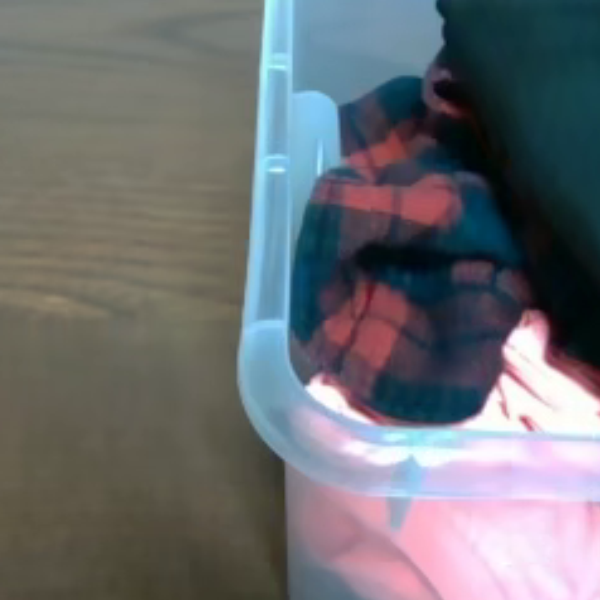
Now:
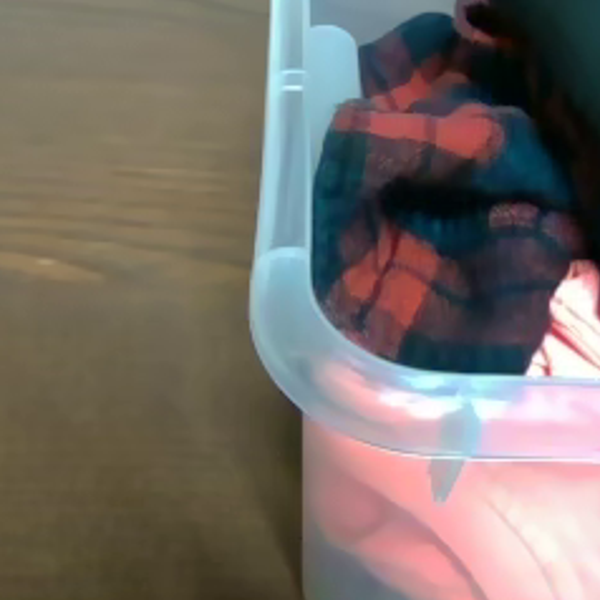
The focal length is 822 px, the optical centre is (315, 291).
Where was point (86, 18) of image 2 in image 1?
[90, 63]
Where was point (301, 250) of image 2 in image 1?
[281, 321]
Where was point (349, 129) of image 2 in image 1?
[325, 203]
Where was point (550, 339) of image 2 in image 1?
[505, 378]
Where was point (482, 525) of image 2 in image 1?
[443, 545]
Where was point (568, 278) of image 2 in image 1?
[520, 326]
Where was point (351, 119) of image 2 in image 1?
[328, 193]
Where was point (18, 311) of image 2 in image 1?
[32, 346]
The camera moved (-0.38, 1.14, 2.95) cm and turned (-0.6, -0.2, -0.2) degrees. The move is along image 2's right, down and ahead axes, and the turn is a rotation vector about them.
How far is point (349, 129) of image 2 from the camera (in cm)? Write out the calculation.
In image 1: (325, 203)
Lens distortion: small
With the camera's turn undone = (325, 203) rotated by (0.6, 0.2, 0.2) degrees = (328, 194)
Disparity in y = 194 - 129 = 65 px
Pixels from centre = 194 - 291 = -97 px
Depth = (focal length * move down - pixels from centre * move ahead) / disparity = (822 * 1.14 - (-97) * 2.95) / 65 = (937.08 - (-286.15)) / 65 = 1223.23 / 65 = 18.8 cm
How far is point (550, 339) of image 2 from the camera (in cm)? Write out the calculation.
In image 1: (505, 378)
Lens distortion: small
With the camera's turn undone = (505, 378) rotated by (0.6, 0.2, 0.2) degrees = (508, 370)
Disparity in x = 508 - 550 = -42 px
Pixels from centre = 508 - 315 = 193 px
Depth = (focal length * move right - pixels from centre * move ahead) / disparity = (822 * (-0.38) - 193 * 2.95) / (-42) = (-312.36 - 569.35) / (-42) = -881.71 / (-42) = 21.0 cm
